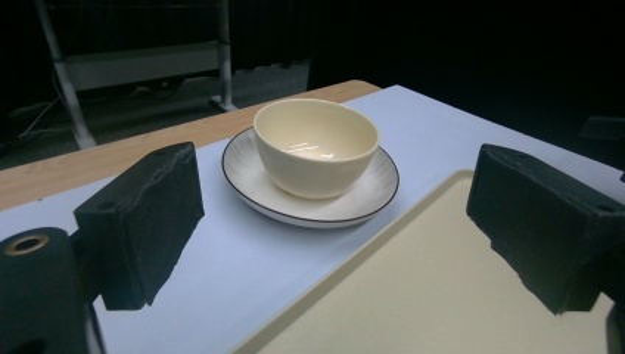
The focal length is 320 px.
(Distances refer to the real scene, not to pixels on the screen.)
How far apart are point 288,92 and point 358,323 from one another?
2.139 m

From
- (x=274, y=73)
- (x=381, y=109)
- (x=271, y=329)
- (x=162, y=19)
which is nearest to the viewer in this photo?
(x=271, y=329)

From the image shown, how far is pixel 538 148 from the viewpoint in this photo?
493mm

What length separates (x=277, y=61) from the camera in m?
2.538

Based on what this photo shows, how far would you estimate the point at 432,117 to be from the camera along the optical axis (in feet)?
1.789

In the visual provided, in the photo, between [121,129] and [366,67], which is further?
[121,129]

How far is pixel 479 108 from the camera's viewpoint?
2.975 feet

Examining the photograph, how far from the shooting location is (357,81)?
70.2 centimetres

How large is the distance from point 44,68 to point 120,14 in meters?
0.453

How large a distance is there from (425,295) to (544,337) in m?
0.088

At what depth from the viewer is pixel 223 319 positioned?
21.8 cm

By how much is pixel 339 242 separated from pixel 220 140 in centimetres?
24.2

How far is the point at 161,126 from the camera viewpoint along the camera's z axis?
1701 millimetres

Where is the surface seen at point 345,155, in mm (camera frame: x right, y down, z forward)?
(36, -24, 351)

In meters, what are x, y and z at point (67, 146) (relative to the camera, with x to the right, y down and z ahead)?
(-1.147, -0.142, 1.482)

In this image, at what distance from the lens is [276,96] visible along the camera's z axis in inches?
84.52

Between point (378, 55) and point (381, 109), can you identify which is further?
point (378, 55)

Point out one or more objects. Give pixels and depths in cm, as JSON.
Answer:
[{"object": "white plate", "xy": [242, 173], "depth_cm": 33.3}, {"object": "cream bowl", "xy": [317, 145], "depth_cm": 36.8}, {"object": "empty cream tray", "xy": [435, 303], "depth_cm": 24.6}]
